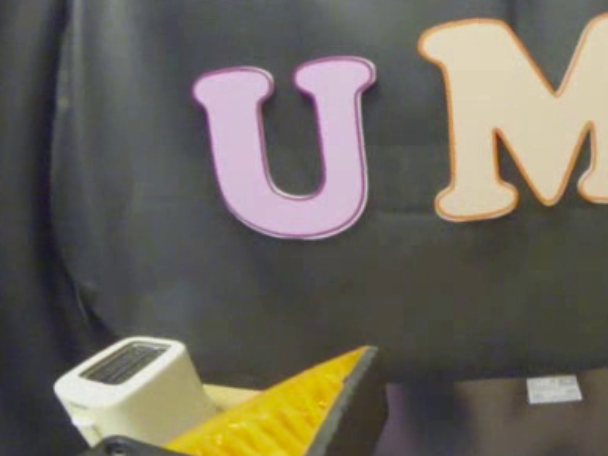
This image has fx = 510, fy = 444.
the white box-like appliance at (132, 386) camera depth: 608 mm
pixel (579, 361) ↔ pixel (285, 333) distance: 480 mm
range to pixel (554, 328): 699 mm
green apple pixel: Not in frame
